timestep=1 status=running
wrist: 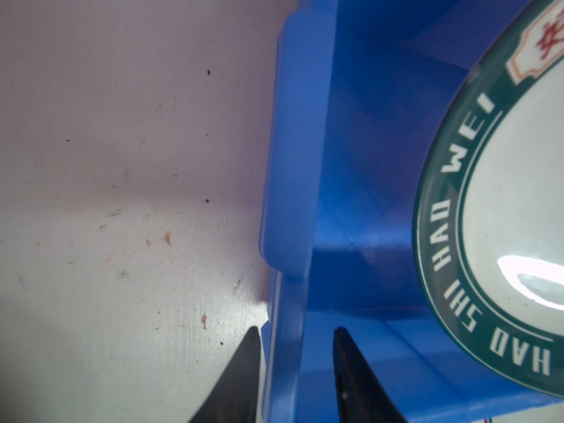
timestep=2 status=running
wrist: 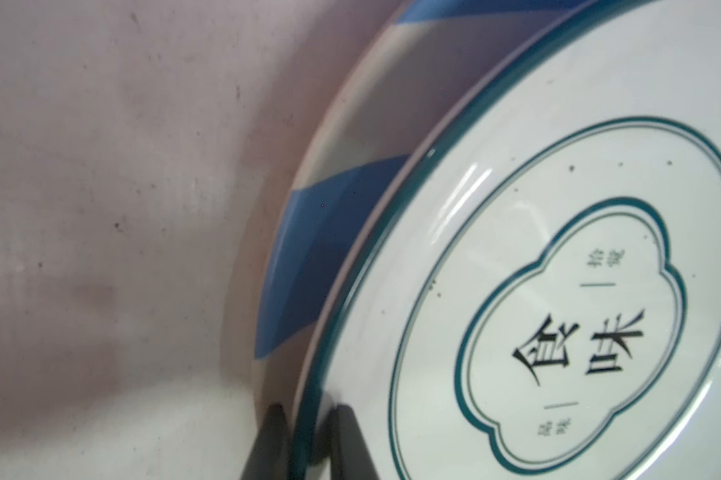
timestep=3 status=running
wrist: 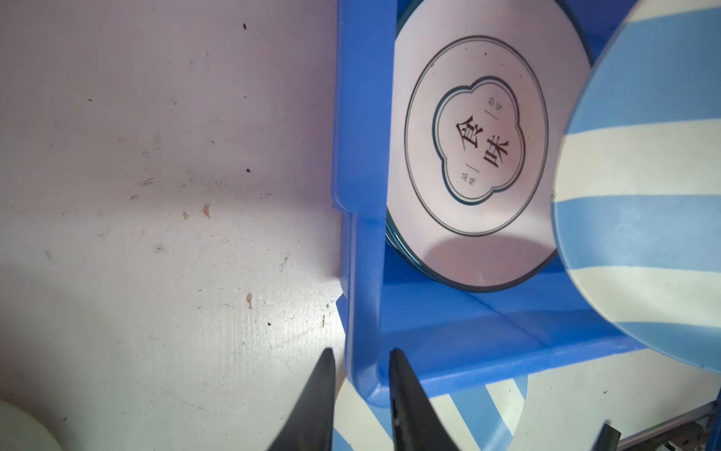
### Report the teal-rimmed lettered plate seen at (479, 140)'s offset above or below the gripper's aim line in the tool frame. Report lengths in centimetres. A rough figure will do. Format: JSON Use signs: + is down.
{"down_cm": -5}

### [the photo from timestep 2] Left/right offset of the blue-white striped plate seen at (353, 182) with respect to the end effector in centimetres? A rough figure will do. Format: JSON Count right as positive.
{"right_cm": 1}

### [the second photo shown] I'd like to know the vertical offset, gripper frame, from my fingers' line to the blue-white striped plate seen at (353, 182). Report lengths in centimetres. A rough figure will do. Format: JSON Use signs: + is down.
{"down_cm": -5}

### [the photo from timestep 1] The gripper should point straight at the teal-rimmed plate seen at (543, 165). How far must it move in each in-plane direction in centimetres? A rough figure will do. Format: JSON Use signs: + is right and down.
{"right_cm": 11, "down_cm": -6}

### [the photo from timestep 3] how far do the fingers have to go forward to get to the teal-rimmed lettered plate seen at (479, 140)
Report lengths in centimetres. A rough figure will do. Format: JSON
{"answer_cm": 13}

